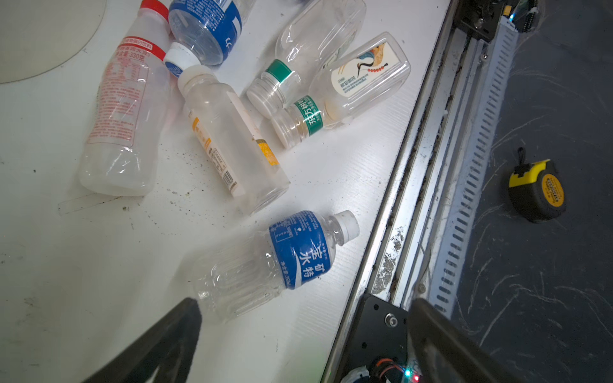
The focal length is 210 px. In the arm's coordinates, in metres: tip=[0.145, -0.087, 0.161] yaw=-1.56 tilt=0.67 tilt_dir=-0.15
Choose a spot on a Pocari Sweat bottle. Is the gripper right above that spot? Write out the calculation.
Pocari Sweat bottle: pixel (307, 236)
Spot straight below the gripper: (289, 276)
Error right in the picture: about 0.016 m
Error up in the picture: about 0.033 m
Picture right, in the arm's axes = (cos(yaw), sin(yaw)) = (cos(-1.56), sin(-1.56)) = (0.011, -1.000)
Picture up, in the arm's axes = (-sin(yaw), cos(yaw)) = (1.000, 0.011)
Move = error right * picture right + error up * picture up = 0.016 * (0.011, -1.000) + 0.033 * (1.000, 0.011) = (0.033, -0.016) m
New position = tip + move = (0.145, -0.087) + (0.033, -0.016) = (0.178, -0.103) m
Length of the move = sqrt(0.033^2 + (-0.016)^2) = 0.037 m
Lined up (within 0.02 m)? 0.037 >= 0.02, so no
